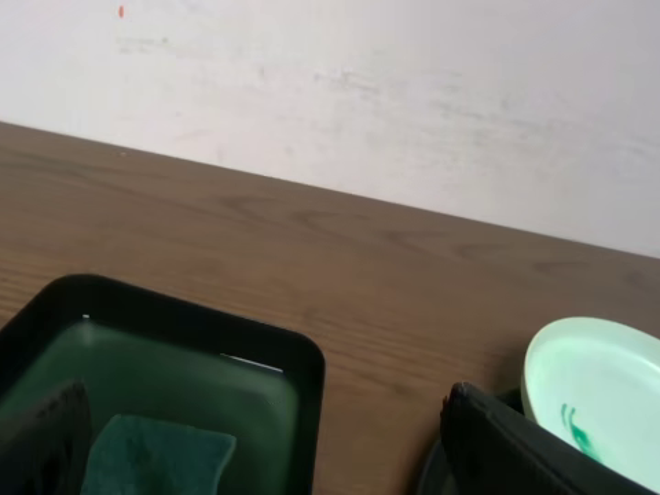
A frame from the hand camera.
**Question:** How far forward must the end effector still travel before its fingertips draw level with the dark green rectangular tray located at (292, 360) (cm)? A rough figure will do. Leave out the unit.
**Answer:** 16

**Question:** Which way to the dark green rectangular tray located at (292, 360) from the tool tip, left or right?
**Answer:** right

